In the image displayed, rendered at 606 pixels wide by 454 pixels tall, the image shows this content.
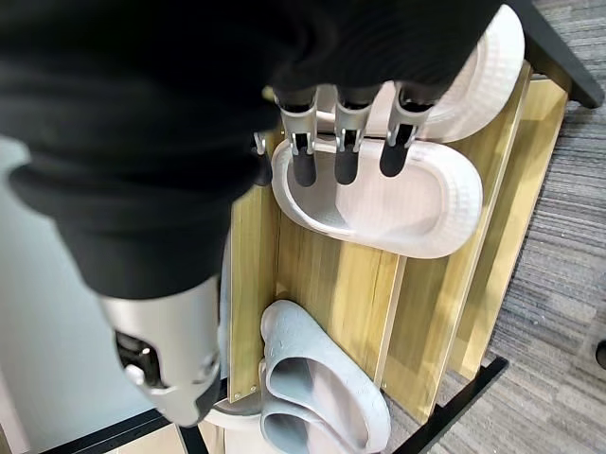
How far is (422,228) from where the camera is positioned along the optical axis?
0.739ft

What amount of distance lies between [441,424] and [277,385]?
0.277 m

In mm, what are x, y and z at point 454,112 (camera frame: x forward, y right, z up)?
(201, 111, 88)

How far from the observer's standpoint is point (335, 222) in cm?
28.4

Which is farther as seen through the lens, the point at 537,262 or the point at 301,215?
the point at 537,262

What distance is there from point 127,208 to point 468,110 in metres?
0.223

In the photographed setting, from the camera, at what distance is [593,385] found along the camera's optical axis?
0.481m

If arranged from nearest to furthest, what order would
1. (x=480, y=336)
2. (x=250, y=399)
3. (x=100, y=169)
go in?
(x=100, y=169) < (x=250, y=399) < (x=480, y=336)

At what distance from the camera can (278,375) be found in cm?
38.1

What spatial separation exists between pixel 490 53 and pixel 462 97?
0.028m

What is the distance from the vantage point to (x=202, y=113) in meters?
0.045

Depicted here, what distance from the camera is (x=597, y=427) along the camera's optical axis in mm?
480

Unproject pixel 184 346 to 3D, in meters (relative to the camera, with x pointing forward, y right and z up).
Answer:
(0.064, -0.023, -0.023)

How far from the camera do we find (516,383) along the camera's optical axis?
570mm

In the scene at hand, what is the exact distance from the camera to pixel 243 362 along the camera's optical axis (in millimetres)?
446

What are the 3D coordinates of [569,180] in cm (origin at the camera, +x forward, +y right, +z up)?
(47.6, 45.1, 10.0)

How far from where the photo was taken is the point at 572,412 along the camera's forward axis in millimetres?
506

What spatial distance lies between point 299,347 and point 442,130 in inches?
10.65

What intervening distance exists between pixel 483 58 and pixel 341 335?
29.0cm

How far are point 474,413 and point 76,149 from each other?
2.725 feet

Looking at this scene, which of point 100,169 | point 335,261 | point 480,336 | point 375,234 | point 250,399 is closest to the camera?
point 100,169

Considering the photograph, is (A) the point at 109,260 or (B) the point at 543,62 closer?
(A) the point at 109,260

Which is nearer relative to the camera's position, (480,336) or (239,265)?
(239,265)
